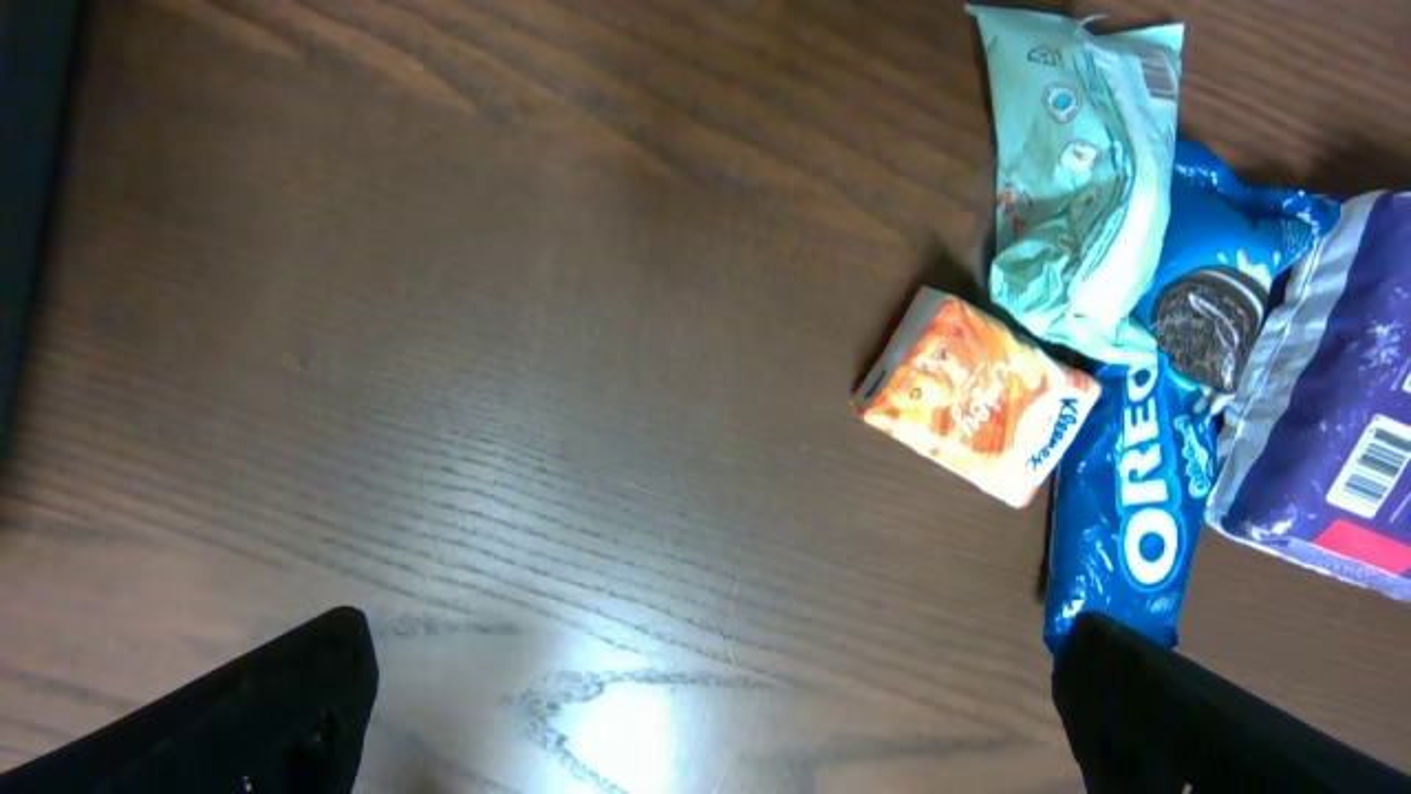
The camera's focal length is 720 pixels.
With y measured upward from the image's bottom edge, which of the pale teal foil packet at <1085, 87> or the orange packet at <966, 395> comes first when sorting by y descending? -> The pale teal foil packet
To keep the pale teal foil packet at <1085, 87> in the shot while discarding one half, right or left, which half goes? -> Left
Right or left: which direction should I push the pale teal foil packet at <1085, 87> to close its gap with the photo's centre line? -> Left
